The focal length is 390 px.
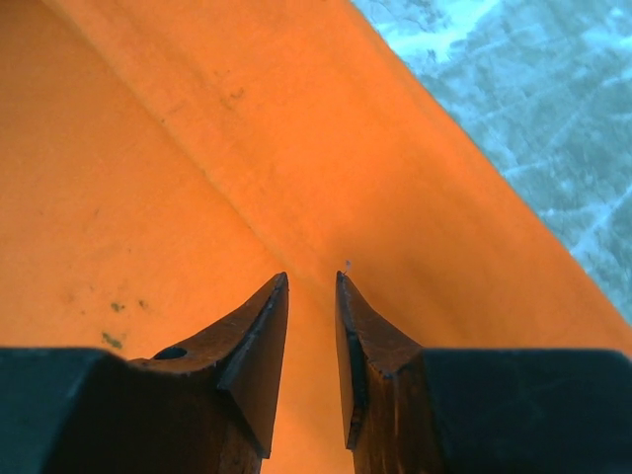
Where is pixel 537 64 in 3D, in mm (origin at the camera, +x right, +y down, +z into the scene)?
(96, -77, 173)

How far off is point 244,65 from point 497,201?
0.440ft

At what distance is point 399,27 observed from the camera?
0.173m

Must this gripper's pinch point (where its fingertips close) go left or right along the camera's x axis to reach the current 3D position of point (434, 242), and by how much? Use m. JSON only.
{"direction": "right", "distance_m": 0.059}

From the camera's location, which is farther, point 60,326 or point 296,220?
point 60,326

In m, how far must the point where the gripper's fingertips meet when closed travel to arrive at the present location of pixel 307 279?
0.048

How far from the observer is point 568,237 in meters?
0.190

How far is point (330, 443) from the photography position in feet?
0.726

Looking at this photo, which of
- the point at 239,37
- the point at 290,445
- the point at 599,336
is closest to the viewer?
the point at 239,37

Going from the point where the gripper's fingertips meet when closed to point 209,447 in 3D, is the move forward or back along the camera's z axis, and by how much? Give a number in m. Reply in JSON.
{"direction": "back", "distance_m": 0.086}

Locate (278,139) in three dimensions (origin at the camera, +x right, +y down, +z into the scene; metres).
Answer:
(-0.021, -0.044, 0.181)

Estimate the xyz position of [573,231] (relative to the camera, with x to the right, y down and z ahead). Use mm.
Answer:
(122, -2, 189)

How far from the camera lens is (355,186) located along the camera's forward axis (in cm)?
18.4

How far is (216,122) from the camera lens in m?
0.180

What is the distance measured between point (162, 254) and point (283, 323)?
0.304ft

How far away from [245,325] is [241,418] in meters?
0.023

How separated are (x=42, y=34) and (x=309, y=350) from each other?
0.658ft

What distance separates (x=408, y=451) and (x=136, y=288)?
0.198 meters

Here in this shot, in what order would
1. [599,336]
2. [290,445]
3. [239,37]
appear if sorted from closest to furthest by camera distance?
[239,37] → [599,336] → [290,445]

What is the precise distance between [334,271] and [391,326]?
10.1cm

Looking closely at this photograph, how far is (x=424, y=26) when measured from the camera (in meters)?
0.172

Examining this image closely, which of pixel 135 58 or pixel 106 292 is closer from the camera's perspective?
pixel 135 58

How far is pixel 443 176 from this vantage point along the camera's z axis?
183 mm

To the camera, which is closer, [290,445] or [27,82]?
[27,82]

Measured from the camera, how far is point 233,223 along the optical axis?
0.195m

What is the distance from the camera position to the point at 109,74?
0.182 metres

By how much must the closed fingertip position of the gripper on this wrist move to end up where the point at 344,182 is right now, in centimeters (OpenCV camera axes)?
(1.5, -4.3, 3.5)
